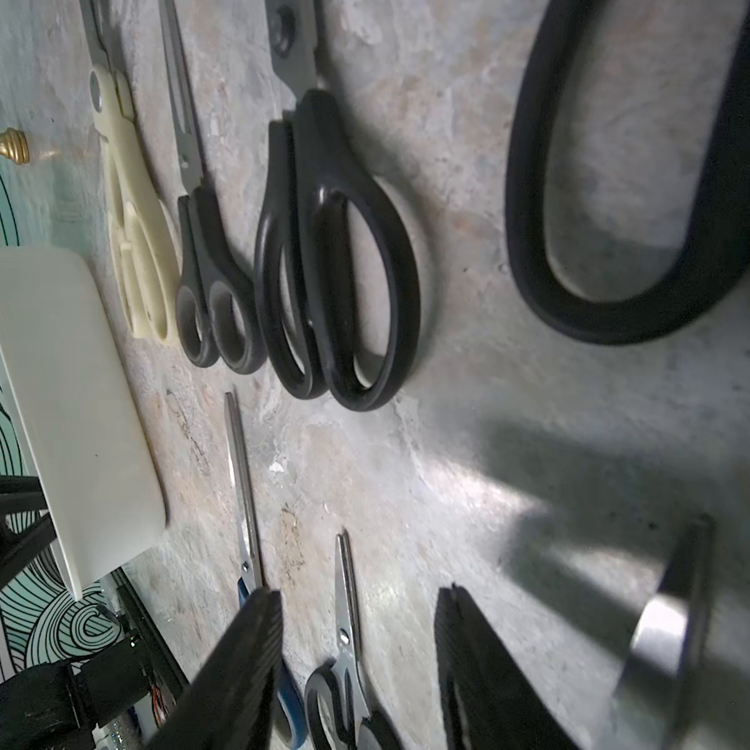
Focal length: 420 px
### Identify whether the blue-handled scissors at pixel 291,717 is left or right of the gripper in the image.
left

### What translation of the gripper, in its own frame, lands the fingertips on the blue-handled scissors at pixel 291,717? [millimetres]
left 29 mm, down 145 mm, forward 50 mm

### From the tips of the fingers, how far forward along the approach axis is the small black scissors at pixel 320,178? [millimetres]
around 45 mm

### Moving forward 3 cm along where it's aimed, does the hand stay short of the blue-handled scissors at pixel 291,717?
yes

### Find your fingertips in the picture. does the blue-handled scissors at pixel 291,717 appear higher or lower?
lower

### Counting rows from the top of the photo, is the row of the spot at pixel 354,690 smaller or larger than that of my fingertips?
larger

